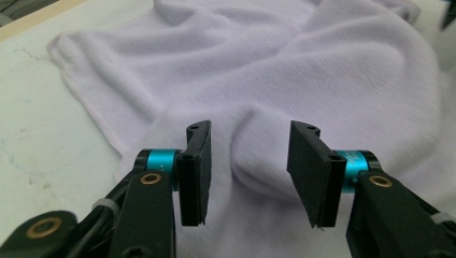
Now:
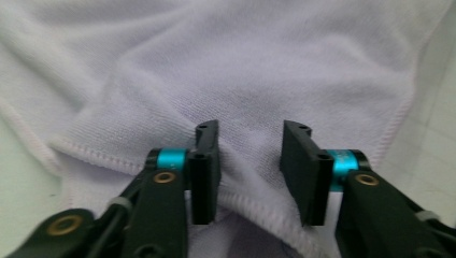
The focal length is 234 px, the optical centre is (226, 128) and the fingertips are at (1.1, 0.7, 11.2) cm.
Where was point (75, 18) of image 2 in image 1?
[142, 51]
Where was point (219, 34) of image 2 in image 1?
[245, 65]
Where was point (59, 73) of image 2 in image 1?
[131, 90]
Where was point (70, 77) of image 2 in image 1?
[138, 93]
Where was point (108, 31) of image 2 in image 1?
[164, 61]
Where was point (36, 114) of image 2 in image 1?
[113, 117]
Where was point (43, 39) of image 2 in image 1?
[120, 65]
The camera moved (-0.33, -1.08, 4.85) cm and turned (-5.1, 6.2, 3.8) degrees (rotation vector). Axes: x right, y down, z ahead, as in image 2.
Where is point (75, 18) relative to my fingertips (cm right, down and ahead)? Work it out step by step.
Match in image 1: (142, 51)
Lens distortion: small
Corrected for the turn = (142, 51) rotated by (5.1, -6.2, -3.8) degrees = (102, 30)
Parallax in x = 102 − 75 = 27 px
Pixels from centre = 102 − 226 = -124 px
Depth = (focal length × move right − pixels from centre × move ahead) / parallax = (234 × (-0.33) − (-124) × 4.85) / 27 = (-77.22 − (-601.4)) / 27 = 524.18 / 27 = 19.4 cm
Right of the camera ≈ -12.7 cm
Down from the camera ≈ -9.2 cm
Offset = (right, down, depth) − fingertips = (-12.7, -9.2, 19.4) − (1.1, 0.7, 11.2) = (-13.8, -9.9, 8.2) cm
If I closed now, would that point be between the fingertips? no
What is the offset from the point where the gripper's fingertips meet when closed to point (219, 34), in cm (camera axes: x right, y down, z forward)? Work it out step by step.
Match in image 1: (245, 65)
Lens distortion: small
Corrected for the turn = (245, 65) rotated by (5.1, -6.2, -3.8) degrees = (215, 42)
Parallax in y = 42 − 34 = 8 px, too small to triangulate
Depth ≈ 17.0 cm
Right of the camera = (x − centre x) × depth / focal length = (219 − 226) × 17.0 / 234 = -0.5 cm
Down from the camera = (y − centre y) × depth / focal length = (34 − 128) × 17.0 / 234 = -6.8 cm
Offset = (right, down, depth) − fingertips = (-0.5, -6.8, 17.0) − (1.1, 0.7, 11.2) = (-1.6, -7.5, 5.8) cm
If I closed now, would that point be between the fingertips? no
